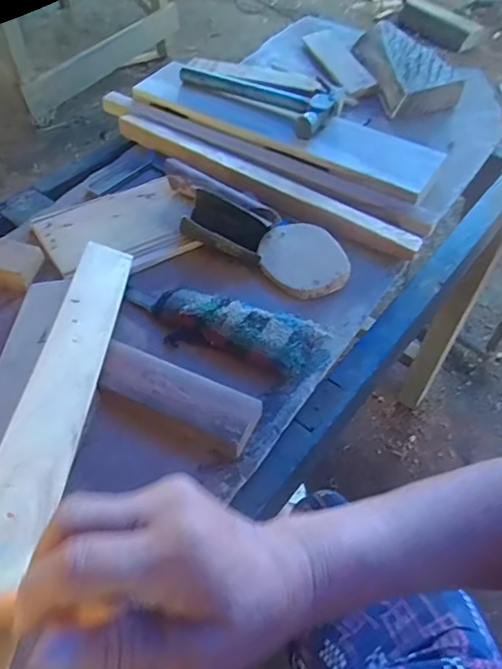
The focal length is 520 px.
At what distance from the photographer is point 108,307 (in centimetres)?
50.3

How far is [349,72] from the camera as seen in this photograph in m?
0.874

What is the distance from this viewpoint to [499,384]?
1372mm

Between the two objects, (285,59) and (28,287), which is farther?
(285,59)

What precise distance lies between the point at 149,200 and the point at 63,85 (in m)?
1.883

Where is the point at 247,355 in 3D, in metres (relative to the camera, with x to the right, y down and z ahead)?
(-0.003, 0.020, 0.497)

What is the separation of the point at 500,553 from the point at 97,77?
2.525 m

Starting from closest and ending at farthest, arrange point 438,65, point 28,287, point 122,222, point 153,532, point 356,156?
1. point 153,532
2. point 28,287
3. point 122,222
4. point 356,156
5. point 438,65

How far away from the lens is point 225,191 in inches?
24.49

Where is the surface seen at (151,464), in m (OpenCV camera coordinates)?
(-0.085, 0.111, 0.444)

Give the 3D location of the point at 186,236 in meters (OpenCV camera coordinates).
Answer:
(-0.074, -0.112, 0.591)

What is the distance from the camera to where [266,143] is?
0.707 meters

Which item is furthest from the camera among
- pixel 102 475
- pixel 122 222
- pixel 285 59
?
pixel 285 59

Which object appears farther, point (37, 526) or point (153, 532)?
point (37, 526)

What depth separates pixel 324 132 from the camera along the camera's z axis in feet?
2.369

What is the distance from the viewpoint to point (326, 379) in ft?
1.708

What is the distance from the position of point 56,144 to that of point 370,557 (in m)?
2.107

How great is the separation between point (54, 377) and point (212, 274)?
0.237 m

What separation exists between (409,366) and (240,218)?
732mm

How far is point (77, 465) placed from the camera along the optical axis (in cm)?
43.3

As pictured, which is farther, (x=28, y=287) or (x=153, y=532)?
(x=28, y=287)

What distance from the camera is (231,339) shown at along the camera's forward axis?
50.0 centimetres

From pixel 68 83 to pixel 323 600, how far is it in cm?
243.2
